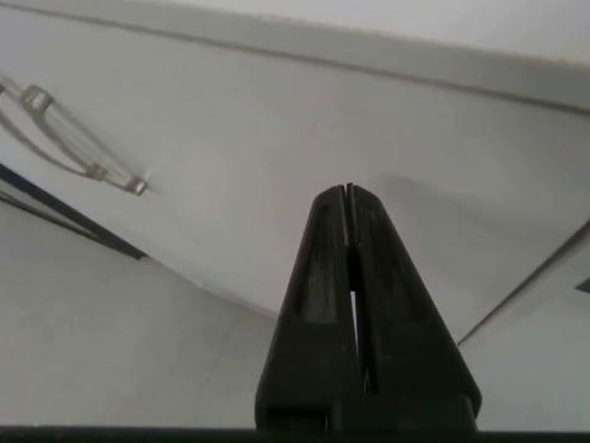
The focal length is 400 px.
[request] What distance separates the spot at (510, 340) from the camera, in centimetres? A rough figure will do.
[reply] 82 cm
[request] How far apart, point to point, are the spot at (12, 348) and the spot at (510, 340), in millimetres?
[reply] 1250 mm
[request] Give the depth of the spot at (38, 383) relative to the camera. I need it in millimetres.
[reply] 1056 mm
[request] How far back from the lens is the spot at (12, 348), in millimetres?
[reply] 1117 mm
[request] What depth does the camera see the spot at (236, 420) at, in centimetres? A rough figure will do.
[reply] 89 cm
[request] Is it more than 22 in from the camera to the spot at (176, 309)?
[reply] Yep
